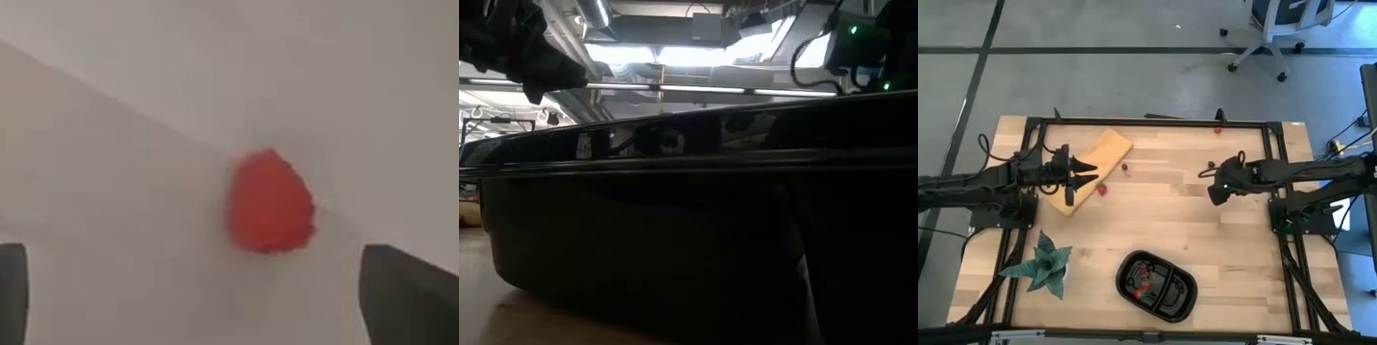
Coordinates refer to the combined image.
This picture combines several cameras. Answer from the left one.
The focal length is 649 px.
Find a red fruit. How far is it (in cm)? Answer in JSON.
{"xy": [270, 202], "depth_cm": 17.4}
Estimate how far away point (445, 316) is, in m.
0.08
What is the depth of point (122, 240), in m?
0.18
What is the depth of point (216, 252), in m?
0.18
